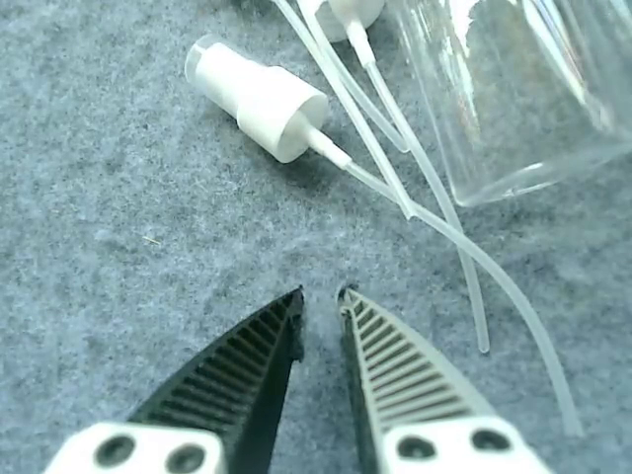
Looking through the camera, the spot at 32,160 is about 160 mm away.
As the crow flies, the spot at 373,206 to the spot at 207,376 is 70 mm.
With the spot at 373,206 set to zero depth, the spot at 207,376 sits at -41 mm.
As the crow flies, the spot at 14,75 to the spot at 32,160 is 34 mm.
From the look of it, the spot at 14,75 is 164 mm from the camera.
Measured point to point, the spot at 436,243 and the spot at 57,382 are 134 mm apart.
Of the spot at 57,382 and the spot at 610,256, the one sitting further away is the spot at 57,382.
